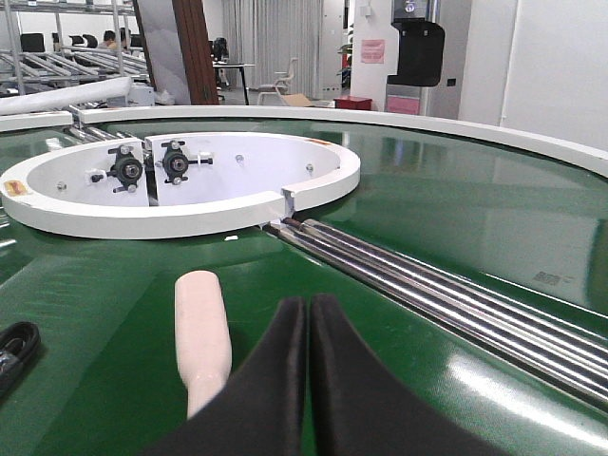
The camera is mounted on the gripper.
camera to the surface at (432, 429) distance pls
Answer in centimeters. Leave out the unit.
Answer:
6.3
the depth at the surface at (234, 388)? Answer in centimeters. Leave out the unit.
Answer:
7.7
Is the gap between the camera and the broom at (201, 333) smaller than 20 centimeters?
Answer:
nope
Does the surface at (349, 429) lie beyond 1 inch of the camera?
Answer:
yep
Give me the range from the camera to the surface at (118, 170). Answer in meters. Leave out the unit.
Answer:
1.034
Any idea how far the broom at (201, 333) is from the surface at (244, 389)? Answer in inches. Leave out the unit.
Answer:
10.6
